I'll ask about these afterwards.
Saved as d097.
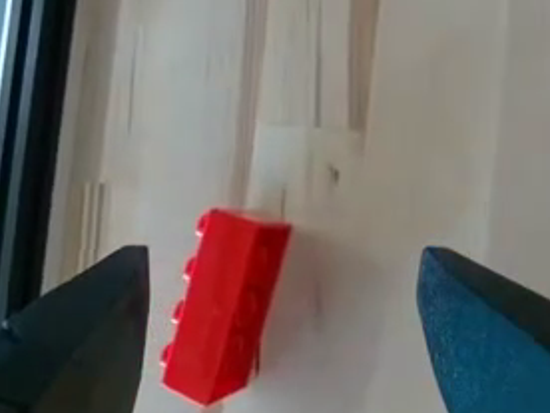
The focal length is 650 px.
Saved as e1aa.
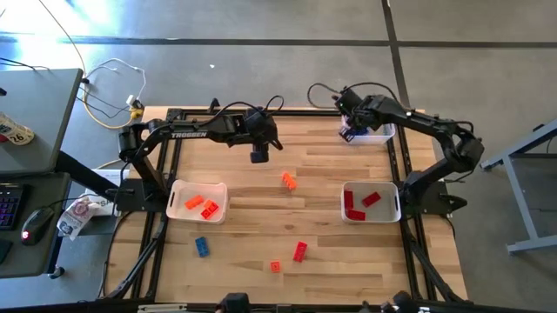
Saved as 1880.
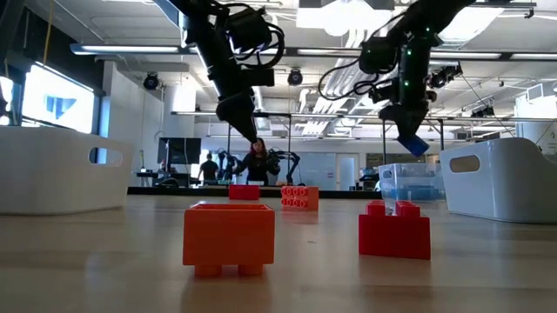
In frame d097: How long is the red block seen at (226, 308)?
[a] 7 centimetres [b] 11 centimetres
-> [a]
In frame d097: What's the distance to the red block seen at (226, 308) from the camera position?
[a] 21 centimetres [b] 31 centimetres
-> [a]
